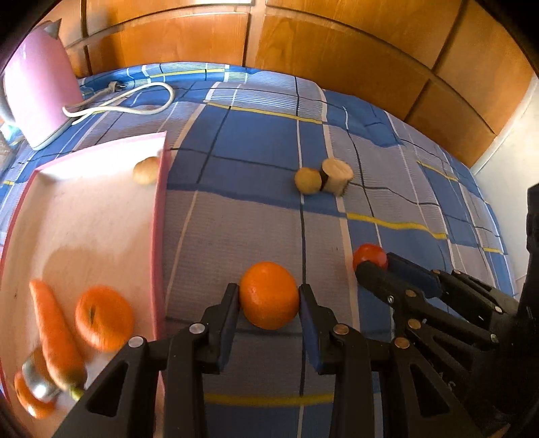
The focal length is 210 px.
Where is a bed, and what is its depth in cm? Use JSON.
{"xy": [387, 142], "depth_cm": 26.6}
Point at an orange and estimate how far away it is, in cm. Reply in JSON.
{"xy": [270, 295], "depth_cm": 10.4}
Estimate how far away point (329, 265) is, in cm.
15.6
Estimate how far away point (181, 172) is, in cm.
17.4
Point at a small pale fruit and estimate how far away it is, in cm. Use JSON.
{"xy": [146, 170], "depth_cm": 14.3}
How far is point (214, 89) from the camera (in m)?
0.253
